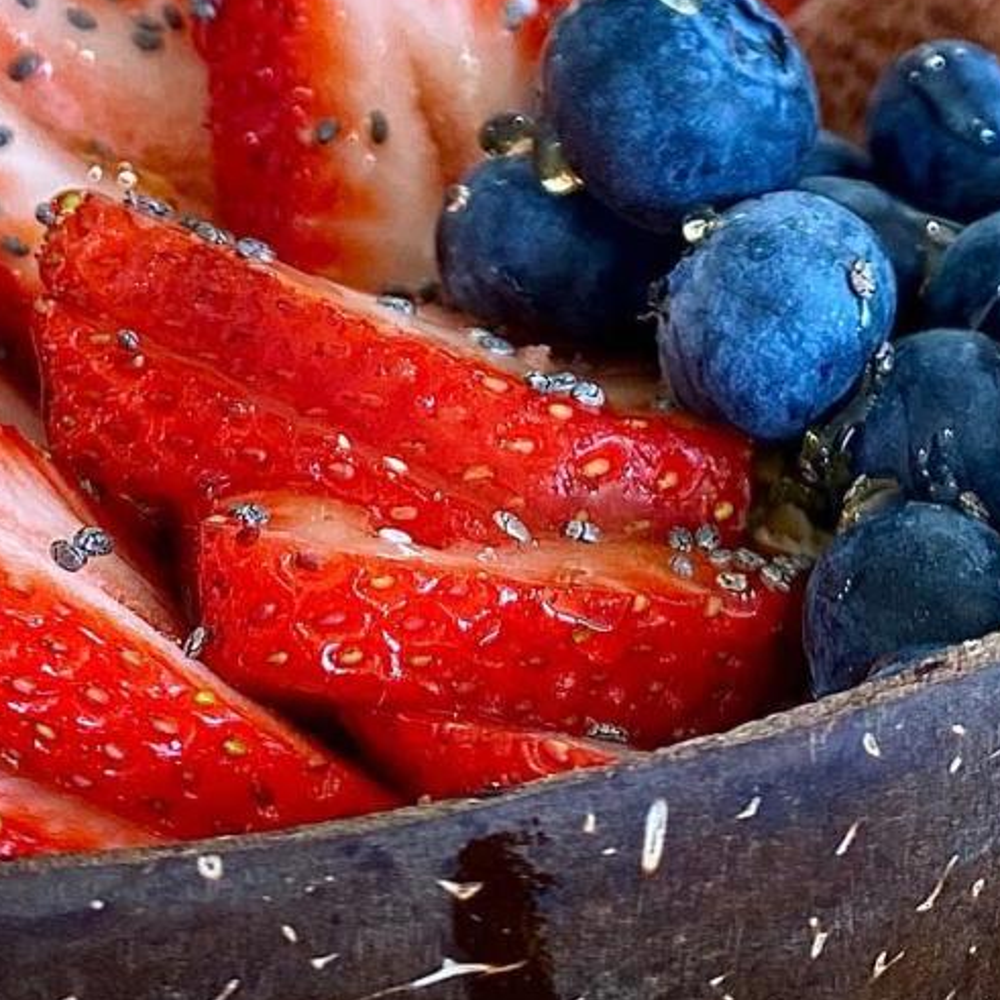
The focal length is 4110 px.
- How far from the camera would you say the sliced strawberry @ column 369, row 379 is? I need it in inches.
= 9.3
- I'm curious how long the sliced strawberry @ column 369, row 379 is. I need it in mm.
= 43
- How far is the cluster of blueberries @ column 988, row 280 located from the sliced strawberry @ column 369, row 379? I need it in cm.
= 3.8
